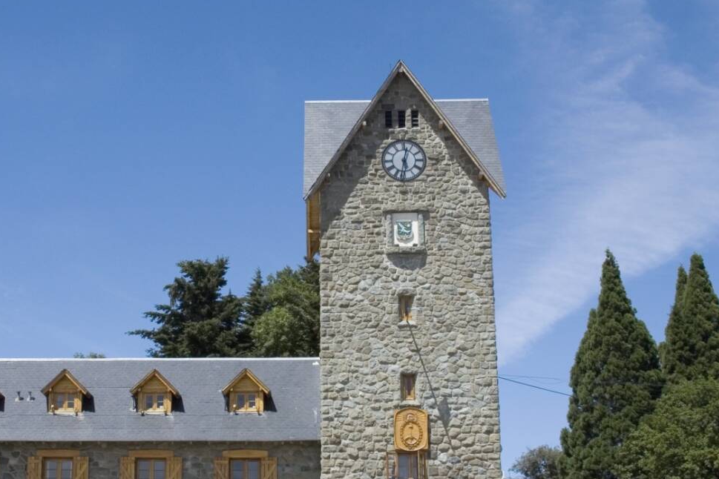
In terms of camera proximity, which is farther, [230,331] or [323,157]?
[230,331]

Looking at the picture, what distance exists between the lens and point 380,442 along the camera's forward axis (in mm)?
39888

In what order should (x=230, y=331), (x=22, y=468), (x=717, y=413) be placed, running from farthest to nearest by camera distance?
(x=230, y=331), (x=717, y=413), (x=22, y=468)

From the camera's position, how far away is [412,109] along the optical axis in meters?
43.6

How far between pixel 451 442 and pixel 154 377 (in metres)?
10.2

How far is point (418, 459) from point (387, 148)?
432 inches

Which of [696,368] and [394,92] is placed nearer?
[394,92]

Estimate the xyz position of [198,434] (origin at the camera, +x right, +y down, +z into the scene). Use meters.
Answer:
(-5.33, 6.45, 39.97)

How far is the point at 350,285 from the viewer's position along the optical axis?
41.8 meters

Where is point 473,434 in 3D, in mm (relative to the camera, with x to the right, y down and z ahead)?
(3688, 6375, 40143)

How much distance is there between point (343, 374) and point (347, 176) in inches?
279

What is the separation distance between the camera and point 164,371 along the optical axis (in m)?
42.9

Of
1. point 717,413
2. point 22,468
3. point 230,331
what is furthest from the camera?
point 230,331

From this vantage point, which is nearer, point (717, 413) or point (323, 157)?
point (323, 157)

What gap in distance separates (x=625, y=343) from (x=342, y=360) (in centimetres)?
2600

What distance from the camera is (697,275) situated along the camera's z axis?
64.3 metres

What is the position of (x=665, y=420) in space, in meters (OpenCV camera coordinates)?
(13.31, 7.90, 54.27)

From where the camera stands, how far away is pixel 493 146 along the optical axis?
44324 millimetres

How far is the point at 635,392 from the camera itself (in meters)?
61.6

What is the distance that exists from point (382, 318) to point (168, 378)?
7.91 metres

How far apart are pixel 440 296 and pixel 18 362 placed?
50.0 ft

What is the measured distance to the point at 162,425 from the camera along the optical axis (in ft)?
132

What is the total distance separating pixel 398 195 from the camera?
140 ft
